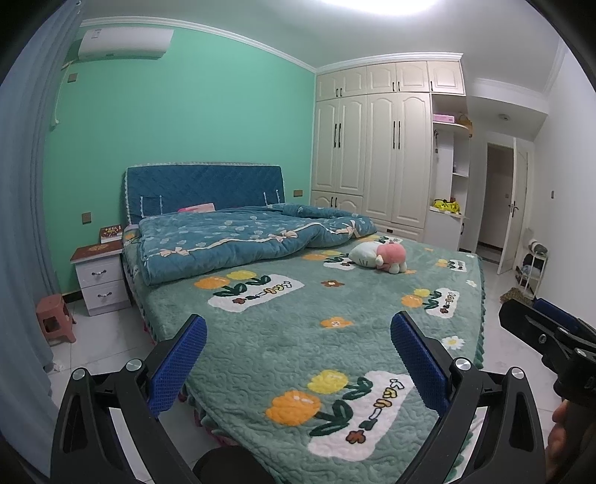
Query: Please verify whether the lens is less than 490 mm from the plush toy at (384,254).
Result: no
Query: Please verify whether the lens is less than 2000 mm from the white nightstand at (101,275).
Result: yes
Query: Please verify whether the lens is less than 200 mm from the bed at (283,335).
Result: no
Query: Please verify whether the lens is less than 3000 mm from the wardrobe at (373,148).
Result: yes
Query: Please verify whether the lens is less than 1000 mm from the surface at (334,166).
Result: no
